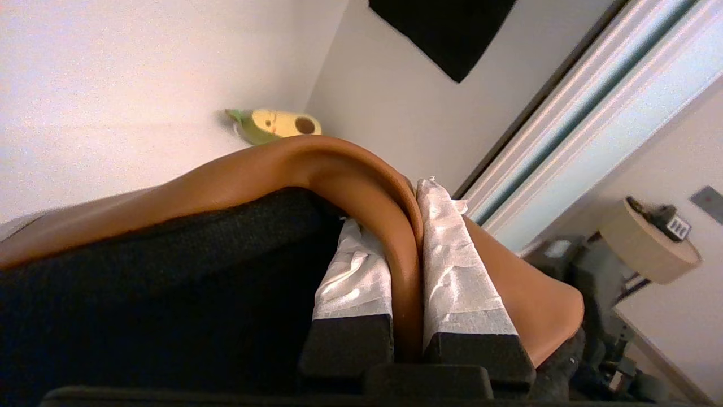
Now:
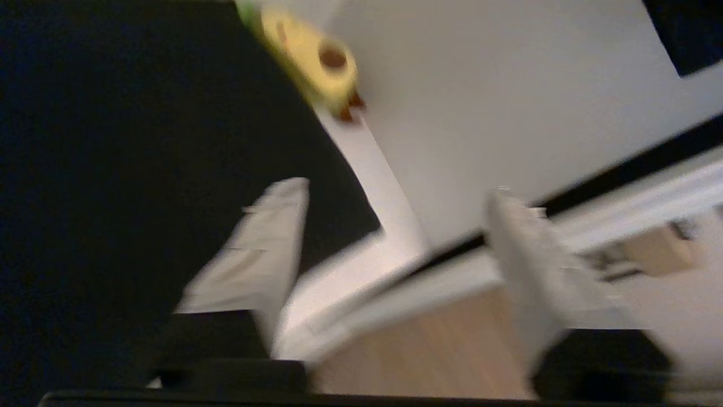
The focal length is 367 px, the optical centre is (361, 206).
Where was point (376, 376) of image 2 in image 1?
out of view
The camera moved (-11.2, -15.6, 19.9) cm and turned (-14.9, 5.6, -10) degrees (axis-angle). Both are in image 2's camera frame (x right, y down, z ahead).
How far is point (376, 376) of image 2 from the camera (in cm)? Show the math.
Same point in image 1: out of view, so can't triangulate
Depth ~ 108.1 cm
